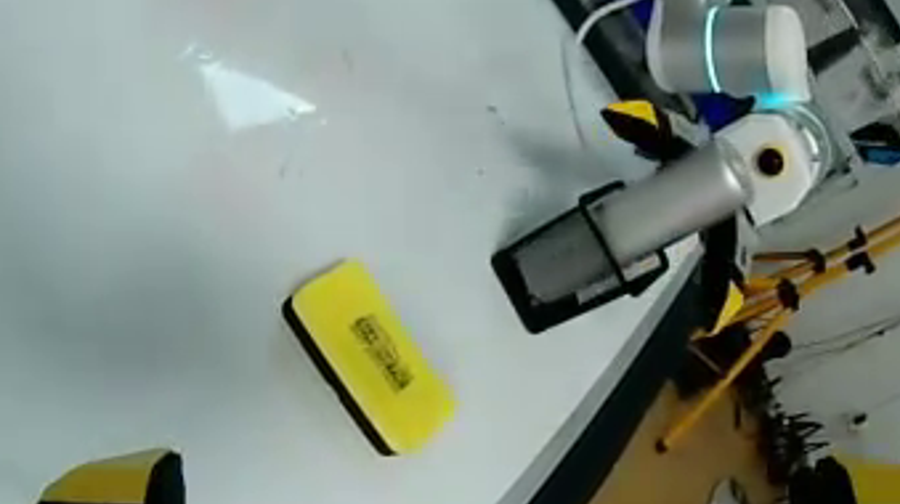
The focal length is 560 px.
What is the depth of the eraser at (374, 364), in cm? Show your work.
Actual size ≈ 11.1 cm
Edge pixels: (314, 277), (427, 441)
Size in the image = √((427 - 314)² + (441 - 277)²) = 199 px
Distance from the camera = focal length · actual size / size in the image = 560 · 11.1 / 199 = 31.2 cm
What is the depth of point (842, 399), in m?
2.312
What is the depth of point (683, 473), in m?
1.799
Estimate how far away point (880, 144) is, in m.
1.602
